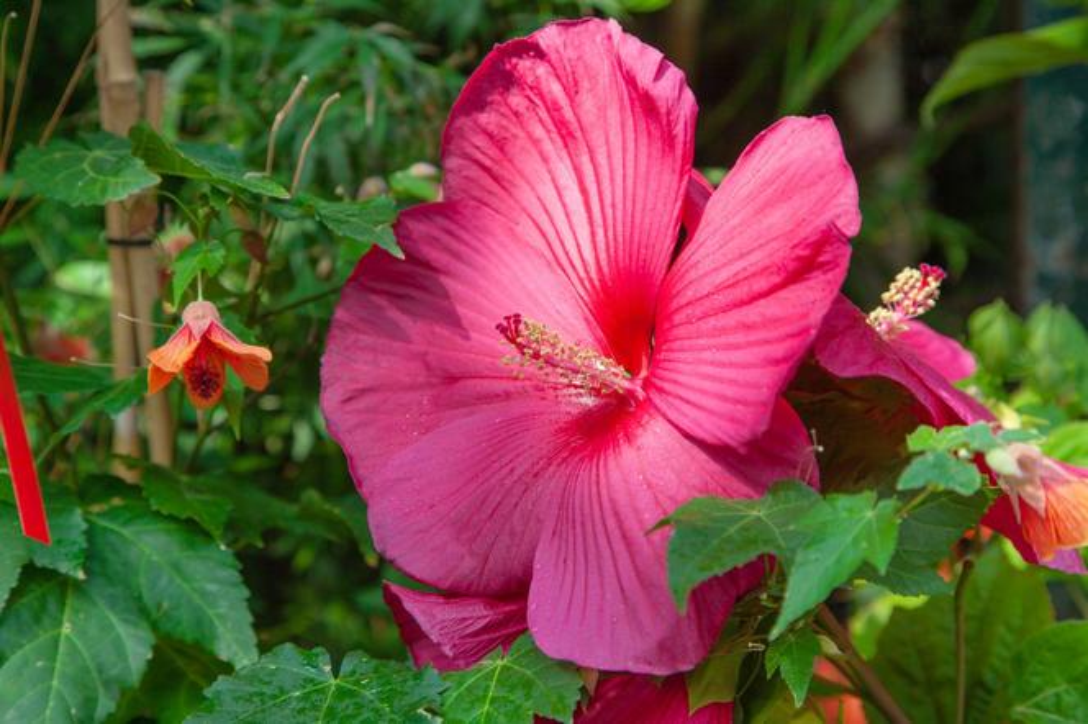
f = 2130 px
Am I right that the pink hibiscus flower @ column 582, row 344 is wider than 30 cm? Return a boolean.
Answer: False
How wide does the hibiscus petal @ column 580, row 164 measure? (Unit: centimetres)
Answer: 8.6
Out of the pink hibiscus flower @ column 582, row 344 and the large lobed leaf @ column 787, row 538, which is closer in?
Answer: large lobed leaf
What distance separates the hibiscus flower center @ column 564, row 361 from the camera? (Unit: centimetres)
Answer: 70.5
